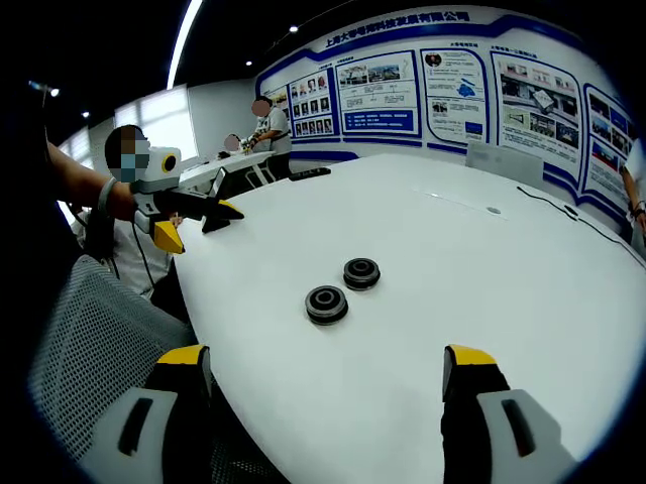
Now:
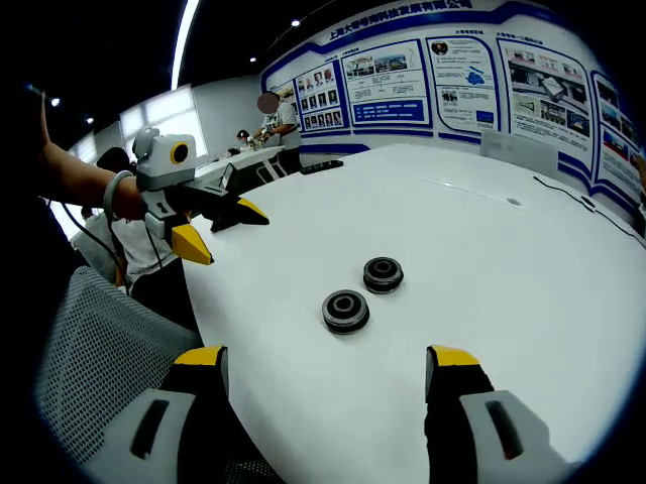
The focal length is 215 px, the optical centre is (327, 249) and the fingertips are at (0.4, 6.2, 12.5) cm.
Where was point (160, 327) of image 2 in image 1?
[155, 316]
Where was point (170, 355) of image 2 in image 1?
[163, 343]
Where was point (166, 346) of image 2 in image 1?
[160, 334]
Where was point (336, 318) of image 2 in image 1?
[317, 309]
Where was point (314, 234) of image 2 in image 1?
[298, 237]
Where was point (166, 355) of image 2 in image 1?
[160, 342]
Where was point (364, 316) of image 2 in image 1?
[343, 308]
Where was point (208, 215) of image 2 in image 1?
[191, 215]
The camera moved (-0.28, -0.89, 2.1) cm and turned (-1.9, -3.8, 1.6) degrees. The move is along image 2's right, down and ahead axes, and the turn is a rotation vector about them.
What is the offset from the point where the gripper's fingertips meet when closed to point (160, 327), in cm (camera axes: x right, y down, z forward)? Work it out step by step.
Same point in image 1: (155, 316)
Lens distortion: too large to triangulate
Estimated depth: about 16.2 cm
Right of the camera: about -17.2 cm
Down from the camera: about 8.1 cm
Offset = (right, down, depth) - fingertips = (-17.2, 8.1, 16.2) - (0.4, 6.2, 12.5) = (-17.6, 1.9, 3.7) cm
Would closing now pinch that exact spot? no
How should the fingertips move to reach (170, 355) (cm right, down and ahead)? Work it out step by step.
Same point in image 1: (163, 343)
Lens distortion: too large to triangulate
Estimated depth: about 14.8 cm
Right of the camera: about -15.3 cm
Down from the camera: about 10.3 cm
Offset = (right, down, depth) - fingertips = (-15.3, 10.3, 14.8) - (0.4, 6.2, 12.5) = (-15.7, 4.1, 2.3) cm
Would closing now pinch that exact spot? no
